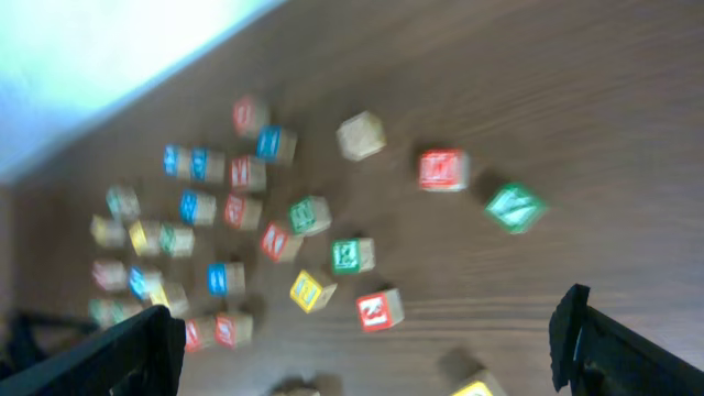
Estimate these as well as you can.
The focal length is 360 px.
Q: Is the red-faced cube @ [380, 307] on the gripper's right or left side?
A: right
Q: So is the green-faced cube @ [517, 208] left of the fingers, or right of them?
A: right
Q: how far is the hand from the small block @ [360, 132] at the finger tips
[cm] Just the number.
A: 26.8
